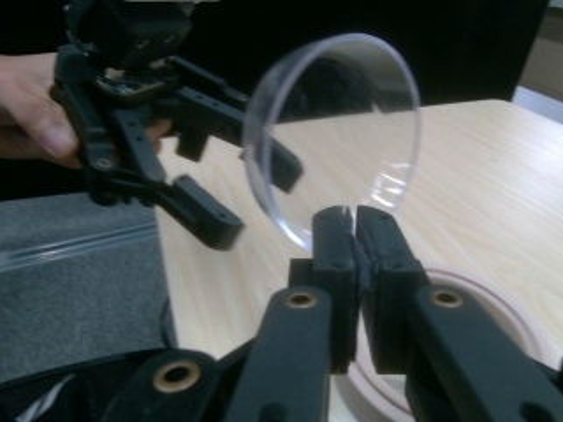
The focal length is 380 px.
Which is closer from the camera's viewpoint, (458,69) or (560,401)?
(560,401)

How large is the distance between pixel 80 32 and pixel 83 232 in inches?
53.30

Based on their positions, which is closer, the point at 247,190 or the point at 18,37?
the point at 247,190

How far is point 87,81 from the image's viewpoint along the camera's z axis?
204 mm

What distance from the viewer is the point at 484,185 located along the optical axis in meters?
0.394

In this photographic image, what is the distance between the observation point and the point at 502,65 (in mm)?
1106

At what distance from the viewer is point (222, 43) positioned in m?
0.900

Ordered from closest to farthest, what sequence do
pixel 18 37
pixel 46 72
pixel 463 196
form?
pixel 46 72 < pixel 463 196 < pixel 18 37

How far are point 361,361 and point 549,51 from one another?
160.6 centimetres

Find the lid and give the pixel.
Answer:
(329, 132)

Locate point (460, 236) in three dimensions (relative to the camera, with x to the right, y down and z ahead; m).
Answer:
(0.158, 0.023, 0.325)

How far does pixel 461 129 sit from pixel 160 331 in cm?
90.1

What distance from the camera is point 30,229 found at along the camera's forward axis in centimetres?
142.3

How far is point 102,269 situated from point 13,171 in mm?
446

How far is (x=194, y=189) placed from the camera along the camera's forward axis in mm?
190

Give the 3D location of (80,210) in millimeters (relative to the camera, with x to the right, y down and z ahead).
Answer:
(-759, -3, 1516)

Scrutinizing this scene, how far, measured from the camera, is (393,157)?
6.88 inches

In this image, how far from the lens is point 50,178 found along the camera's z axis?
4.463 feet
